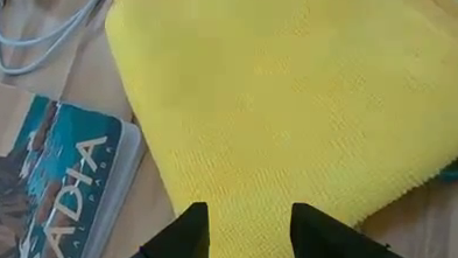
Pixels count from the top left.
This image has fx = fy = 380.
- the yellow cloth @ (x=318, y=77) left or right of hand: right
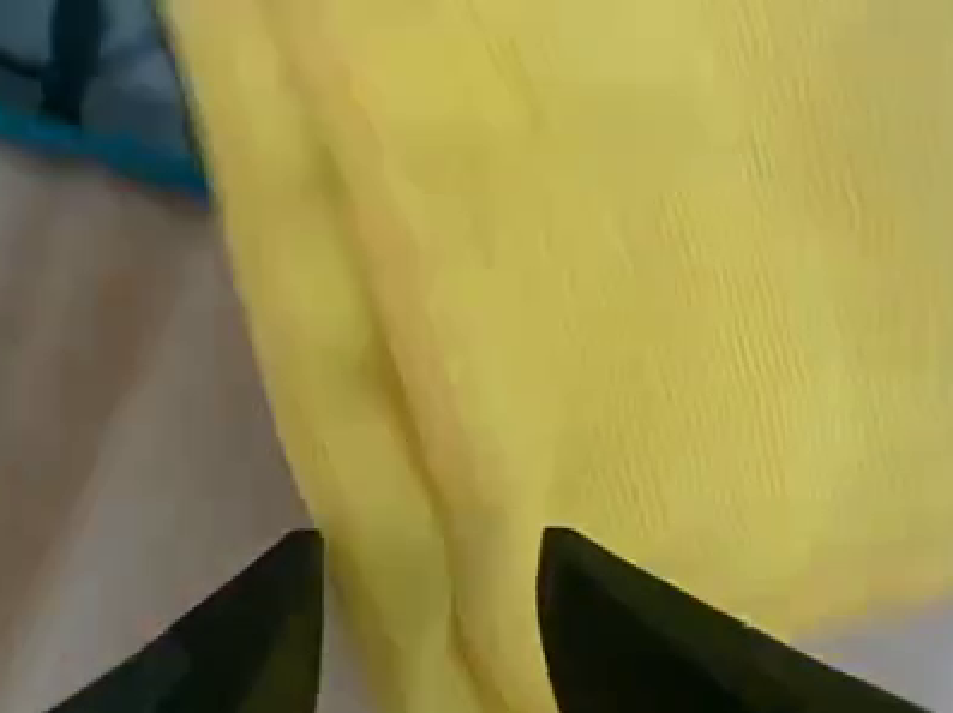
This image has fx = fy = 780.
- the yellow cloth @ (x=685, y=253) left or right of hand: right
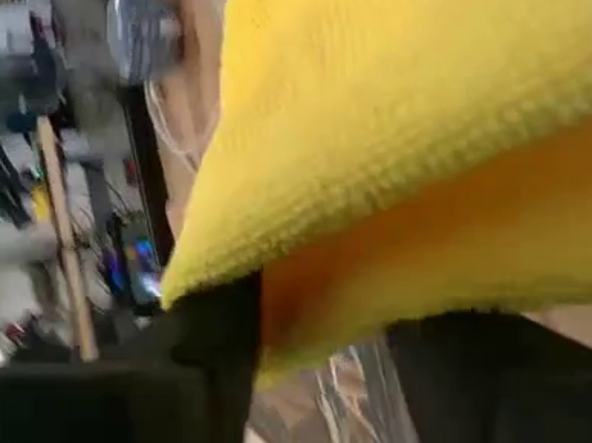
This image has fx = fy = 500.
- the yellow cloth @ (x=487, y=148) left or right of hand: right
